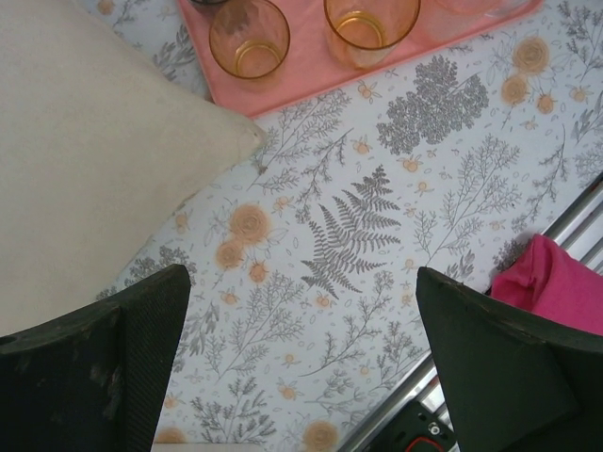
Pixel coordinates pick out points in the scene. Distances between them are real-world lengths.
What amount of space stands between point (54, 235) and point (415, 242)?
0.35m

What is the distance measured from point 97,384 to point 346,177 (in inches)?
14.21

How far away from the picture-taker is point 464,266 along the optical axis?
1.385 ft

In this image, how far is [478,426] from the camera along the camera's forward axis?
0.10m

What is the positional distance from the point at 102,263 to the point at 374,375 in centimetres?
31.8

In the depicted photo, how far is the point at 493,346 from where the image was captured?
0.09 m

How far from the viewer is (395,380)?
0.43 meters

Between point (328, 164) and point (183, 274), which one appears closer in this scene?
point (183, 274)

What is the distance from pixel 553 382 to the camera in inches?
2.66

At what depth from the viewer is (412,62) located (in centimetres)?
40.8

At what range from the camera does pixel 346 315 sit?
42.7 cm

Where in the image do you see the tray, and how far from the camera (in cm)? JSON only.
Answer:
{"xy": [301, 80], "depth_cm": 40.7}

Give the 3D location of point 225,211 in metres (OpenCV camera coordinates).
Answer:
(-0.082, -0.017, 0.421)

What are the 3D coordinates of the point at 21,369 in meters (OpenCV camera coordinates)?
(-0.045, 0.023, 0.060)

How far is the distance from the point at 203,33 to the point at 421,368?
456 mm

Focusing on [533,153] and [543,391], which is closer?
[543,391]

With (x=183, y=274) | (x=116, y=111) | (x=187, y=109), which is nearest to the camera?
(x=183, y=274)

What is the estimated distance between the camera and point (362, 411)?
0.43 metres
